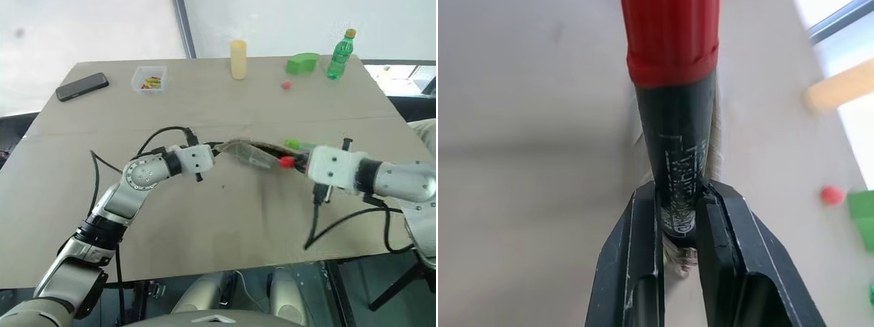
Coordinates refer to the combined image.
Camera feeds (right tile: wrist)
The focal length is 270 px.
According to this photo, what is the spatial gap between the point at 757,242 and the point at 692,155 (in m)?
0.025

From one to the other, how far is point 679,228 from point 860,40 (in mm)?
872

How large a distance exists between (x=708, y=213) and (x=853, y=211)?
0.556 m

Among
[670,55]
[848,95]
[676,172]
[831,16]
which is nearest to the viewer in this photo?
[670,55]

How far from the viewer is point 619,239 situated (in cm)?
6.6

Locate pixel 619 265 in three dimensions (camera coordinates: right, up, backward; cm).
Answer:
(-0.8, -2.4, -6.1)

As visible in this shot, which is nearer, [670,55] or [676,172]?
[670,55]

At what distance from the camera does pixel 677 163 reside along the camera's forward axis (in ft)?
0.226

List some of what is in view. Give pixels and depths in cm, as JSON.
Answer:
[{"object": "red cap", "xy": [673, 42], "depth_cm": 5.0}]

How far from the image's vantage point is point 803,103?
1.652ft

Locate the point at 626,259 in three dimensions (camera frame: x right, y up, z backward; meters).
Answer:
(-0.006, -0.023, -0.062)

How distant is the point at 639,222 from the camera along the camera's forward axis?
7.0 cm

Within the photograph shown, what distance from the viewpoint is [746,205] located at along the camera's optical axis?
73mm

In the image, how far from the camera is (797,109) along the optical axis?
1.575 feet

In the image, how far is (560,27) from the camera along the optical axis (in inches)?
8.73

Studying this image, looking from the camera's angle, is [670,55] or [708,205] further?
[708,205]

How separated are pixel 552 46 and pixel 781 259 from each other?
22.1 cm

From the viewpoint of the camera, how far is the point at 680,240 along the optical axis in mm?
102
